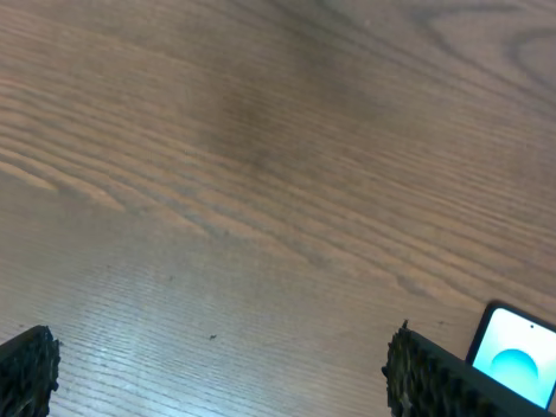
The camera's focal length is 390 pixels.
Give the fingertip-relative position of the phone, gripper frame. (Unit: inches) Format: JSON Count right and down and forward as positive.
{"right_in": 9.8, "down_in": 6.9, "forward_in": 6.6}

